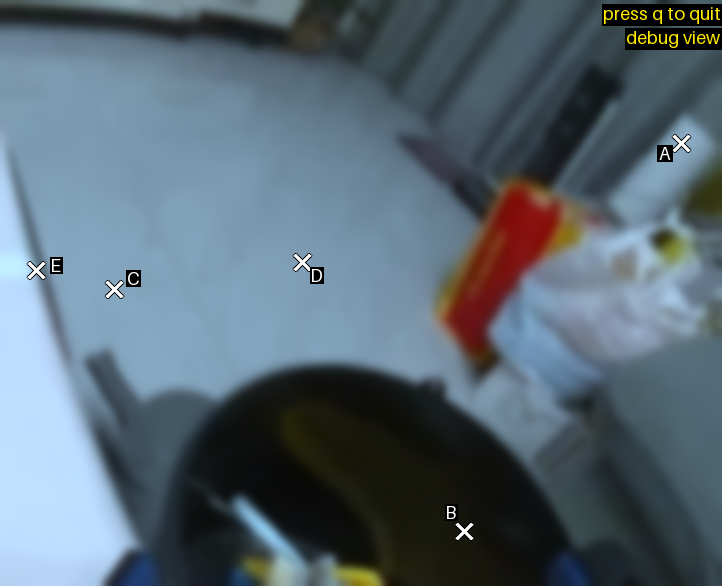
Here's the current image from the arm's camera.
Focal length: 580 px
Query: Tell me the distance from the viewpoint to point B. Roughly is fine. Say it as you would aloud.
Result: thirty-four centimetres
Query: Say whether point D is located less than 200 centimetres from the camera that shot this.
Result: yes
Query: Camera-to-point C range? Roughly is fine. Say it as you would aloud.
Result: eighty-five centimetres
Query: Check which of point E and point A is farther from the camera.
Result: point A
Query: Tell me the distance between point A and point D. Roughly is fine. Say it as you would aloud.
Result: one hundred twelve centimetres
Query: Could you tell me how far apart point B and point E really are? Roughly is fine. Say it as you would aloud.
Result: twenty-nine centimetres
